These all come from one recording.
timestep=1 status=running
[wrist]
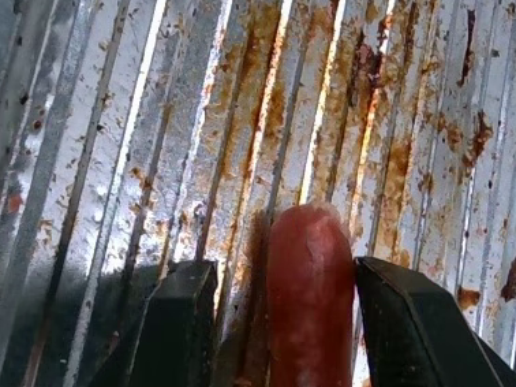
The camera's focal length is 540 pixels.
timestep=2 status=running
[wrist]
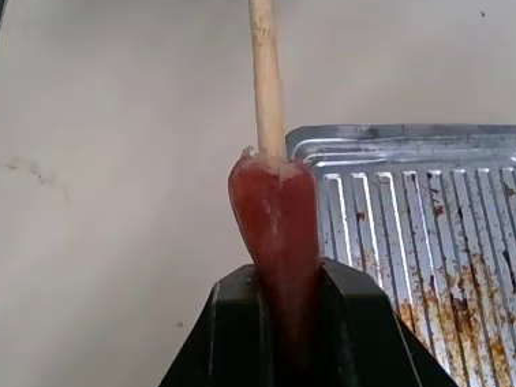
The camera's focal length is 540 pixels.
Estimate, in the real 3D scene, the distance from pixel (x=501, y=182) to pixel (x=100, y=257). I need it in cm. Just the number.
19.4
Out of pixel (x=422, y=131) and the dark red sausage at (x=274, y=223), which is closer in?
dark red sausage at (x=274, y=223)
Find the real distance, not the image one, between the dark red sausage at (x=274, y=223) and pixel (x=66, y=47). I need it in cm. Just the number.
24.5
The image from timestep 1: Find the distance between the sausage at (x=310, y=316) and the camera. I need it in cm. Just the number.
9.5
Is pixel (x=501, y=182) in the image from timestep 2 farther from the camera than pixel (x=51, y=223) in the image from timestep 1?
Yep
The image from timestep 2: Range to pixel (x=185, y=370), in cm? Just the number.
6.8
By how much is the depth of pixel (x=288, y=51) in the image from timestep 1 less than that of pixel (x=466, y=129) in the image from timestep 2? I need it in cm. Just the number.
15.2
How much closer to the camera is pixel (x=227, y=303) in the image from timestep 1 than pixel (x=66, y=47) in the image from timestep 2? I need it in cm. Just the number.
18.1
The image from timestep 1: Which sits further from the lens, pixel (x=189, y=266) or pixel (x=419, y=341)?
pixel (x=189, y=266)
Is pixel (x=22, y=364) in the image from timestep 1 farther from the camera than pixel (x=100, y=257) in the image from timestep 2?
Nope
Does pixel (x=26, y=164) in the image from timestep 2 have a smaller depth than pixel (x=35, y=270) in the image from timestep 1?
Nope
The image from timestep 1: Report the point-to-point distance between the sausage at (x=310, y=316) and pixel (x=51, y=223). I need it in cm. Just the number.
4.9
